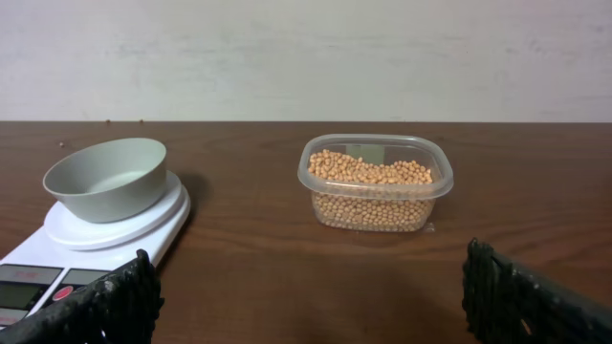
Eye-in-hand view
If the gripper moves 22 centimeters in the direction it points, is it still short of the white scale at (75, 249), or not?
No

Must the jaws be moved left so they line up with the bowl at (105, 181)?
Yes

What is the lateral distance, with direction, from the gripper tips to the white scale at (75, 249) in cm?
22.8 to the left

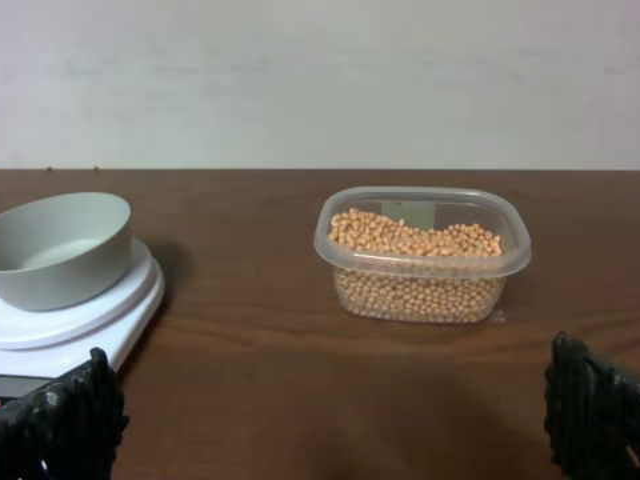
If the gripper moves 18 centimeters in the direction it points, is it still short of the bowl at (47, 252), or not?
Yes

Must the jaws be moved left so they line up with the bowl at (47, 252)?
Yes

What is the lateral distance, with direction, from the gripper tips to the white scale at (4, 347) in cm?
22.6 to the left

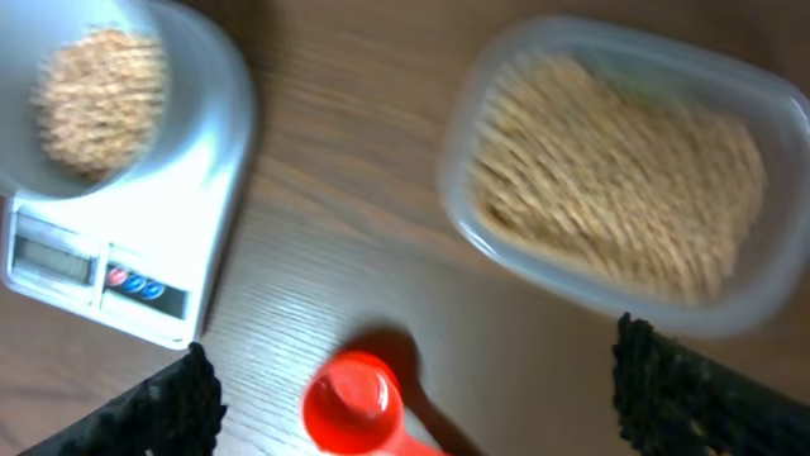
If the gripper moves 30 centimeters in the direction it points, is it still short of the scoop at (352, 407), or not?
No

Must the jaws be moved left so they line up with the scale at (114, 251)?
Yes

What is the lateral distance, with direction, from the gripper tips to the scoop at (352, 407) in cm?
3.4 to the left

